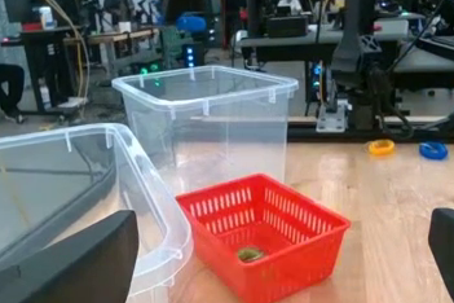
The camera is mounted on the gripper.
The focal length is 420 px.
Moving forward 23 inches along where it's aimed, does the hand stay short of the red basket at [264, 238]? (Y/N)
N
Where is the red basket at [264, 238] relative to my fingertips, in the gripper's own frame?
right 0.5 inches, then down 7.1 inches, then forward 11.3 inches
